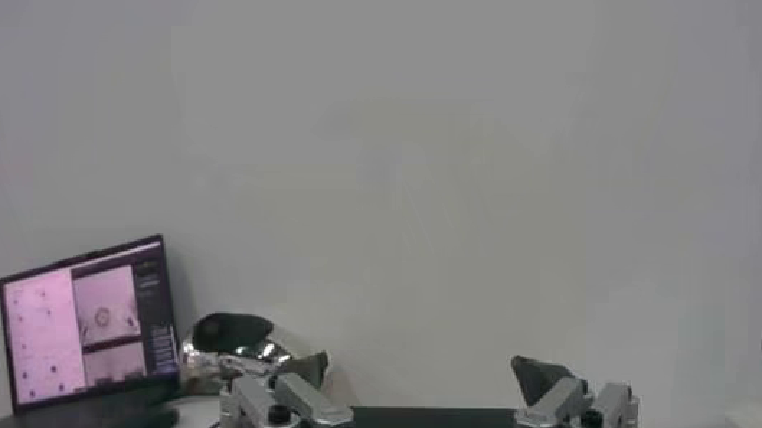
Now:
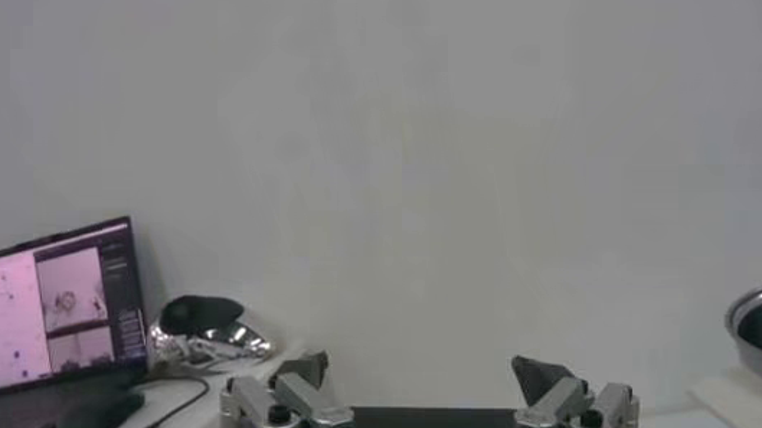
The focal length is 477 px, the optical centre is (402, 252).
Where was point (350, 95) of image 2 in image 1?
[377, 116]
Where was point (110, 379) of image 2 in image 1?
[143, 394]
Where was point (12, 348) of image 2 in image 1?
[49, 362]
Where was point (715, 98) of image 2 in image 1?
[742, 116]
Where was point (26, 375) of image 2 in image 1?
[62, 389]
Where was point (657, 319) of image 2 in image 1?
[686, 337]
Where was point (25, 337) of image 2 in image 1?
[61, 352]
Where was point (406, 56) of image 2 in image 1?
[432, 78]
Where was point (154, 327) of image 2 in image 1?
[186, 344]
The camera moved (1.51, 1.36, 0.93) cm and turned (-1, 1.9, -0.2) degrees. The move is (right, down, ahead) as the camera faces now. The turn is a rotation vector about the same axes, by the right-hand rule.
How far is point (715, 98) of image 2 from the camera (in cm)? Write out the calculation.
Same point in image 1: (742, 116)
Lens distortion: small
Corrected for the turn = (742, 116) rotated by (1, -1.9, 0.2) degrees = (721, 111)
Parallax in y = 111 - 98 = 13 px
Pixels from centre = 111 - 252 = -141 px
Depth = (focal length * move down - pixels from centre * move ahead) / parallax = (477 * 1.36 - (-141) * 0.93) / 13 = (648.72 - (-131.13)) / 13 = 779.85 / 13 = 60.0 cm
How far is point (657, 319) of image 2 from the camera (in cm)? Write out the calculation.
Same point in image 1: (686, 337)
Lens distortion: small
Corrected for the turn = (686, 337) rotated by (1, -1.9, 0.2) degrees = (664, 328)
Parallax in y = 328 - 319 = 9 px, too small to triangulate
Depth by eye ~ 64.0 cm
